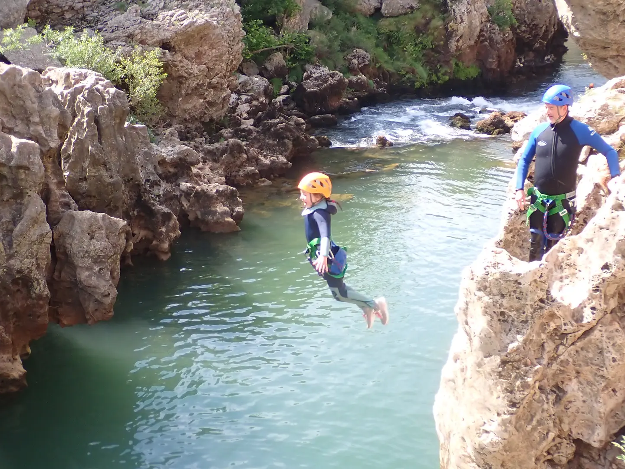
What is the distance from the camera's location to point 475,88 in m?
40.2

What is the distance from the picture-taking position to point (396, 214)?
19.6 metres

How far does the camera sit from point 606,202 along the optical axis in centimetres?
600

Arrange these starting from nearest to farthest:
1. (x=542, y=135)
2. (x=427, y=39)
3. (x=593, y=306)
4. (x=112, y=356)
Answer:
1. (x=593, y=306)
2. (x=542, y=135)
3. (x=112, y=356)
4. (x=427, y=39)

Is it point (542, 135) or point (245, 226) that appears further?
point (245, 226)

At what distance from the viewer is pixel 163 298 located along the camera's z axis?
597 inches

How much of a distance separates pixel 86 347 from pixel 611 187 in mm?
10596

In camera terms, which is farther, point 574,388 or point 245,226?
point 245,226

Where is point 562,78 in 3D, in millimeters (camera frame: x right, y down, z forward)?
(15838, -9854, 41030)

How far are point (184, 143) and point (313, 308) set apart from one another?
917 centimetres

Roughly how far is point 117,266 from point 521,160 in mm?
8311

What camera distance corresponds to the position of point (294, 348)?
500 inches

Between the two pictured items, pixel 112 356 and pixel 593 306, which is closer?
pixel 593 306

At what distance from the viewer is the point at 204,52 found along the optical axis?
23.7 metres

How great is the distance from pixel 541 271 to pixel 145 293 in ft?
36.9

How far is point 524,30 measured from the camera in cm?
4342

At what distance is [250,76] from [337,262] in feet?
76.6

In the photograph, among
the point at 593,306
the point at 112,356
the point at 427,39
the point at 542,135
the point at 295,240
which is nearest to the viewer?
the point at 593,306

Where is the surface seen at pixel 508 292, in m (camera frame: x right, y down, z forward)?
(1.82, 0.54, 6.03)

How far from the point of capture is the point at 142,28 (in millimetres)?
22542

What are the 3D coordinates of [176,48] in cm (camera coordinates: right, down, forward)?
(-487, -666, 2304)

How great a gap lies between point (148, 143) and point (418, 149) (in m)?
13.2

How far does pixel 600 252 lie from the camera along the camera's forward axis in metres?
5.78
